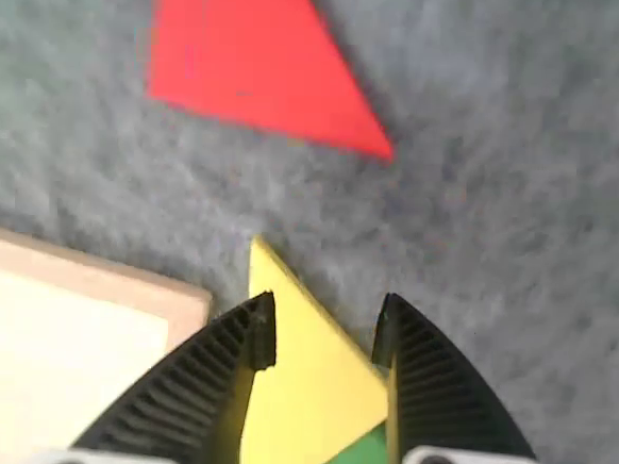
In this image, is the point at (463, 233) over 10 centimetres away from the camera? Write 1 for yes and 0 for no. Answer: 1
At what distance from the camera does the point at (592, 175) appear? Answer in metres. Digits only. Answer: 0.136
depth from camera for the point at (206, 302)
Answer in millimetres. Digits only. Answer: 145
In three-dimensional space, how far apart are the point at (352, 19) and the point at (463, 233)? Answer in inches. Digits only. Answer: 2.6
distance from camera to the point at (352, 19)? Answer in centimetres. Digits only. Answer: 12.6
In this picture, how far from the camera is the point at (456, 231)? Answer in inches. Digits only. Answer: 5.6
